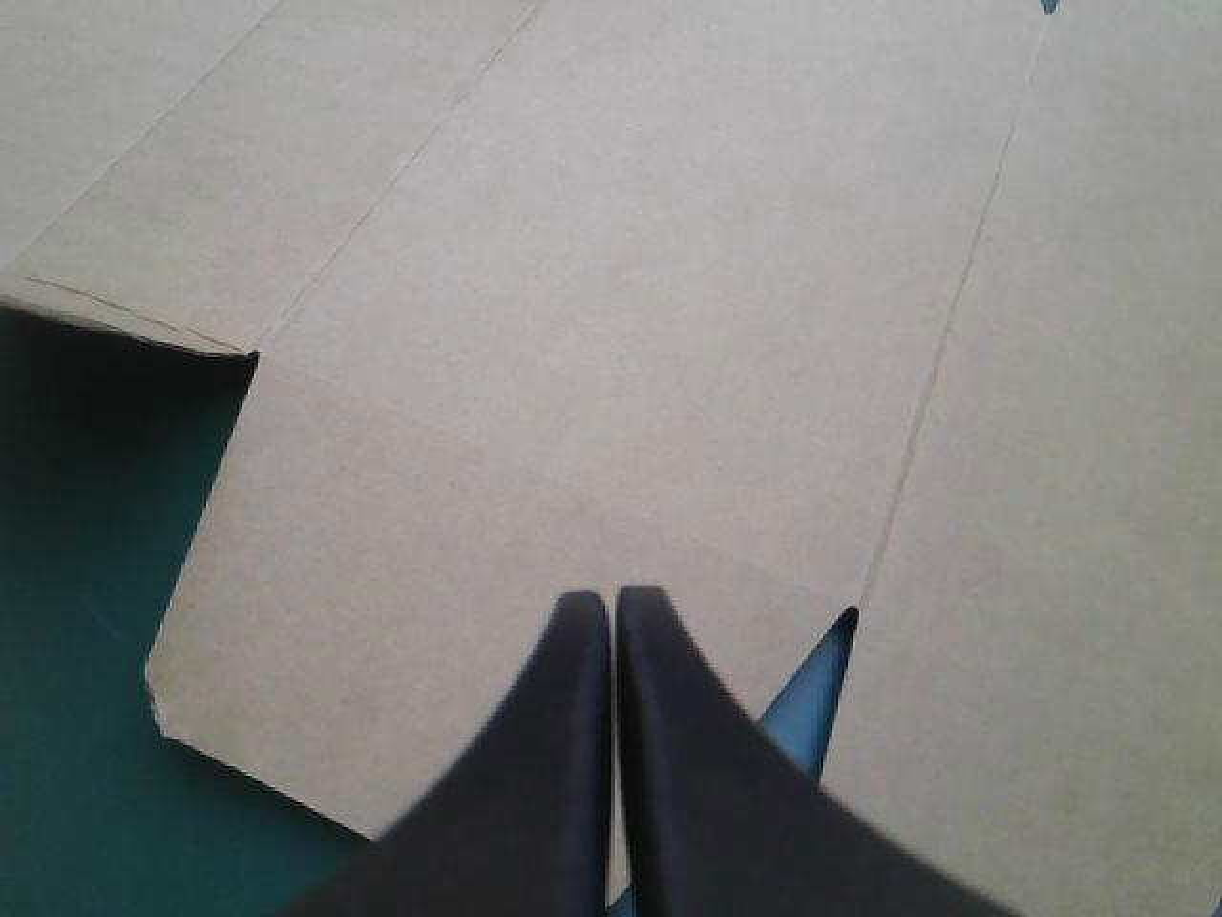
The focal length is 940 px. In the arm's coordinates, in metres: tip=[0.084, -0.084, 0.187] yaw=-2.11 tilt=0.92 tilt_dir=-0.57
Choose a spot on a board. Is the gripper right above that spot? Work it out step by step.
Board: at (631, 383)
Going straight down, the gripper lands at: (597, 813)
Gap right in the picture: about 0.011 m
Gap up in the picture: about 0.112 m
Picture right, in the arm's axes = (cos(yaw), sin(yaw)) = (cos(-2.11), sin(-2.11)) = (-0.513, -0.858)
Picture up, in the arm's axes = (-sin(yaw), cos(yaw)) = (0.858, -0.513)
Move = gap right * picture right + gap up * picture up = 0.011 * (-0.513, -0.858) + 0.112 * (0.858, -0.513) = (0.090, -0.067) m
Goal = tip + move = (0.084, -0.084) + (0.090, -0.067) = (0.174, -0.151) m
Length of the move = sqrt(0.090^2 + (-0.067)^2) = 0.112 m
Lined up (within 0.02 m)? 0.112 >= 0.02, so no
